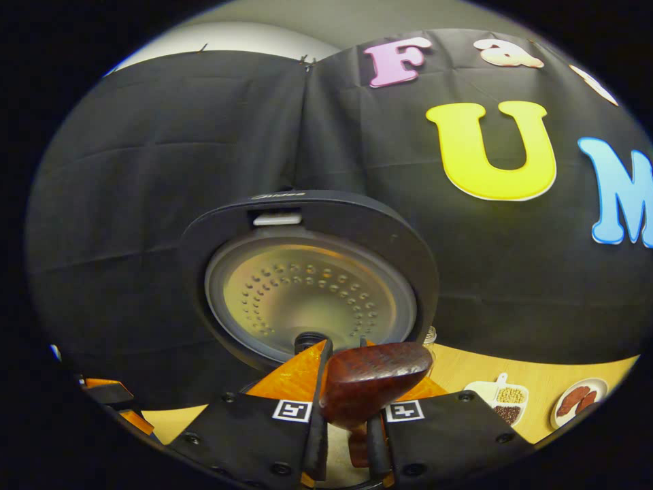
| depth at the point at x=225, y=263 | 6.4 inches |
| the point at x=310, y=378 depth estimate | 3.8 inches |
| depth order the point at x=411, y=238 vs the point at x=466, y=203 - farther | the point at x=466, y=203 |
| the point at x=450, y=346-the point at x=247, y=109 closer to camera | the point at x=450, y=346 |
| the point at x=169, y=314 depth from viewpoint | 27.3 inches |
| distance the point at x=169, y=314 to the point at x=450, y=346 | 40.8 inches |
